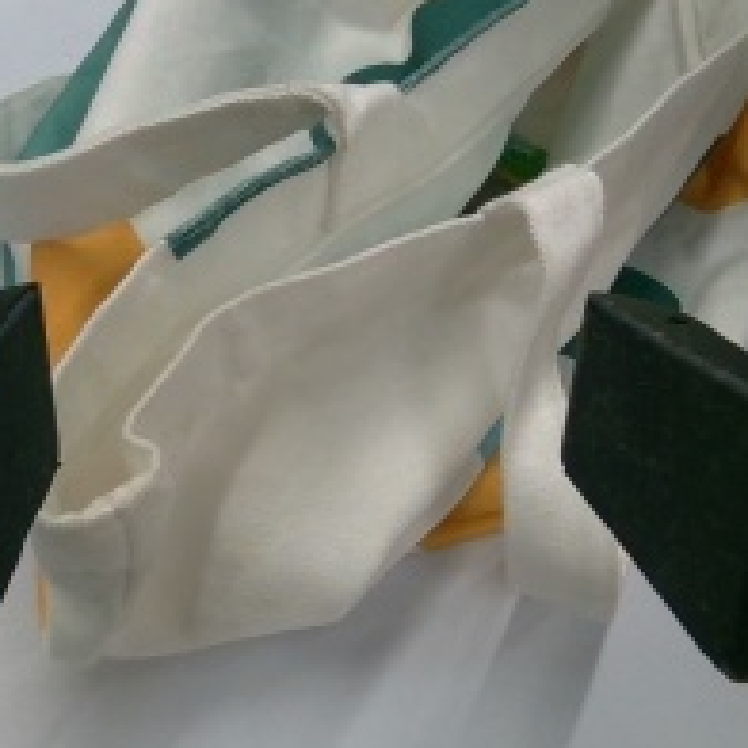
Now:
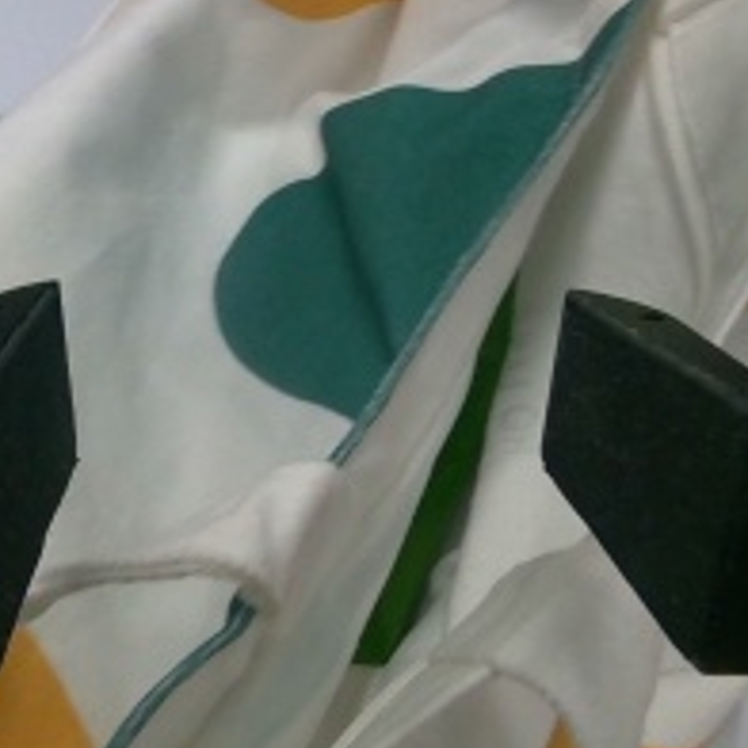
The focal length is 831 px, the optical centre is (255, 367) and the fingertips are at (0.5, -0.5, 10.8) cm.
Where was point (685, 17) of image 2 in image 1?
out of view
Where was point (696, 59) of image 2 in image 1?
out of view
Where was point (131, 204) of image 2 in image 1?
[259, 34]
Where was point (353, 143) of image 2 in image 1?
[437, 29]
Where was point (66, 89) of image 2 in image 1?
out of view
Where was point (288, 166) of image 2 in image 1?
[381, 55]
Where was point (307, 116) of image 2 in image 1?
[402, 24]
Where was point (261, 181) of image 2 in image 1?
[359, 59]
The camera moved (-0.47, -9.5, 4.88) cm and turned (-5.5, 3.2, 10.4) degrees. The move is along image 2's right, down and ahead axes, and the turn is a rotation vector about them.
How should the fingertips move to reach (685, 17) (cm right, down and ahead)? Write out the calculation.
Same point in image 1: out of view, so can't triangulate
Depth by eye ≈ 20.1 cm
Right of the camera ≈ 10.5 cm
Down from the camera ≈ -8.6 cm
From the fingertips = (right, down, depth) - fingertips = (10.5, -8.6, 20.1) - (0.5, -0.5, 10.8) = (10.0, -8.1, 9.3) cm
Between the fingers? no
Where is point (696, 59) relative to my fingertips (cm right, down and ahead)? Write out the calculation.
Same point in image 1: out of view, so can't triangulate
Depth by eye ≈ 19.7 cm
Right of the camera ≈ 10.6 cm
Down from the camera ≈ -7.4 cm
From the fingertips = (right, down, depth) - fingertips = (10.6, -7.4, 19.7) - (0.5, -0.5, 10.8) = (10.1, -6.9, 8.9) cm
Between the fingers? no
